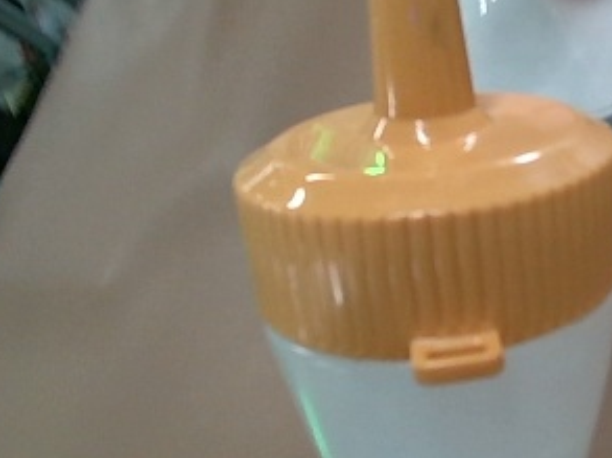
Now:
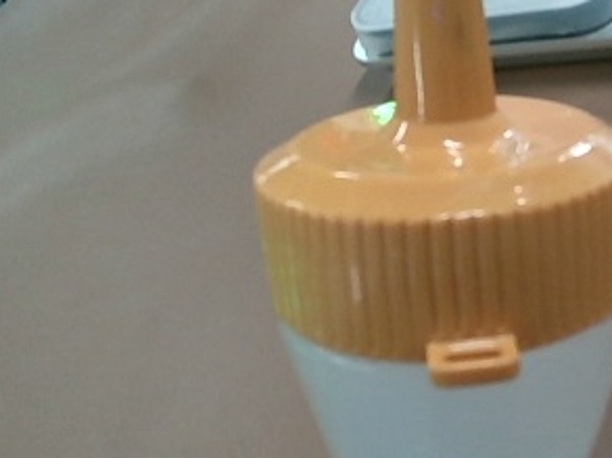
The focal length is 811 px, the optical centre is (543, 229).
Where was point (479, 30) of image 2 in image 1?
moved
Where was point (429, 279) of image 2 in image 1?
moved
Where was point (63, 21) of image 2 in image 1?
[120, 71]
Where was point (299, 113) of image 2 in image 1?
hidden
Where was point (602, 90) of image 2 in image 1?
out of view
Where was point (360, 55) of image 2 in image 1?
hidden
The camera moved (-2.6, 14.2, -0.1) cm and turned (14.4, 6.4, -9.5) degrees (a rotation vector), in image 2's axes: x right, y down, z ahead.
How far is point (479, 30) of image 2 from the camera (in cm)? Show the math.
Same point in image 1: it moved, so can't triangulate
Estimated depth ≈ 10.2 cm
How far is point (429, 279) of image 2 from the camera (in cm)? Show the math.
Same point in image 1: it moved, so can't triangulate
Estimated depth ≈ 8.9 cm
